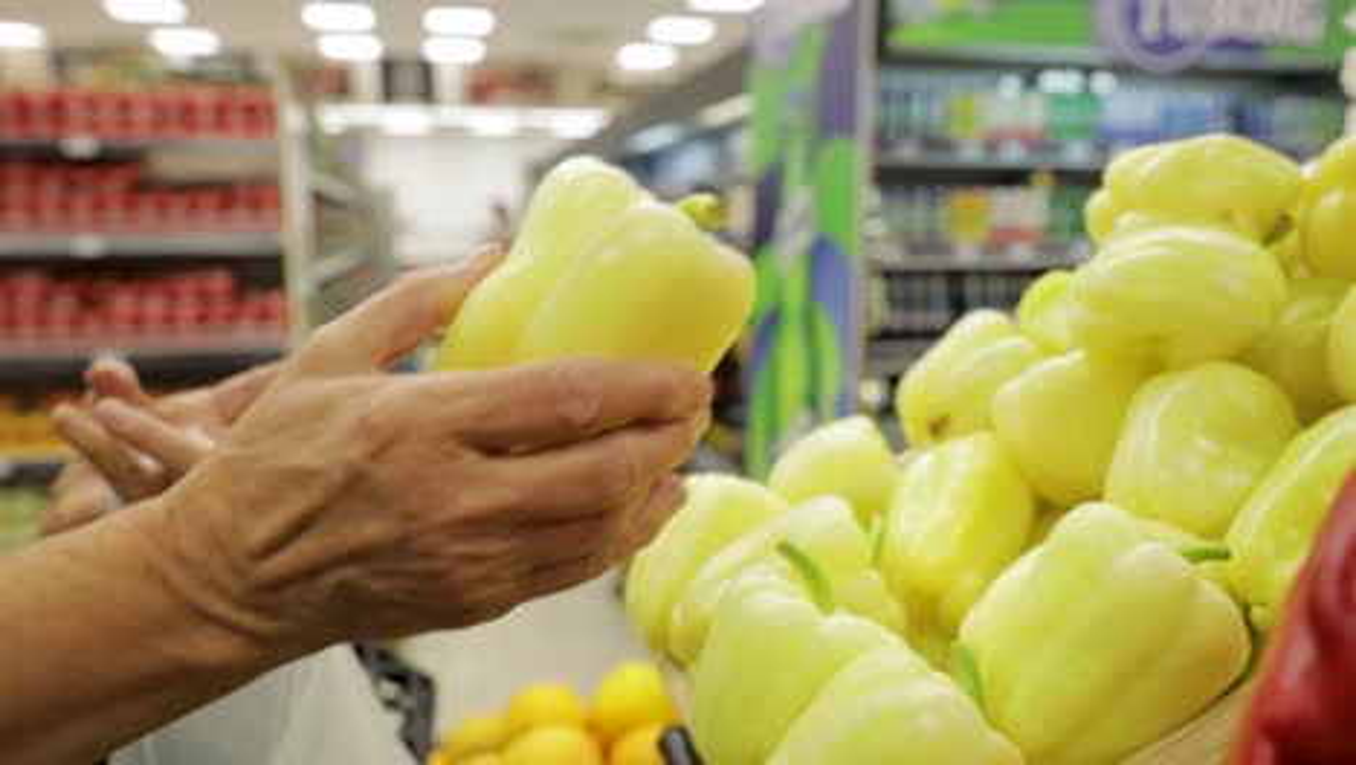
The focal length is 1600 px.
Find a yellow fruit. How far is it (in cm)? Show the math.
Pixel: (1177, 297)
Edge pixels: (1070, 311), (1285, 285)
Size in pixels = sqrt((1285 - 1070)^2 + (311 - 285)^2) = 217 px
True size ≈ 8.1 cm
Distance from the camera = focal length * true size / size in pixels = 1600 * 8.1 / 217 = 59.7 cm
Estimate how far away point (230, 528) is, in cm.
48.0
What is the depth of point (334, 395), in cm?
47.9
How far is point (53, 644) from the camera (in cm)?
48.9
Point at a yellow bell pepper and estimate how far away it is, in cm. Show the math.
Pixel: (604, 282)
Edge pixels: (467, 297), (751, 268)
Size in pixels = sqrt((751 - 467)^2 + (297 - 268)^2) = 285 px
True size ≈ 9.5 cm
Distance from the camera = focal length * true size / size in pixels = 1600 * 9.5 / 285 = 53.3 cm
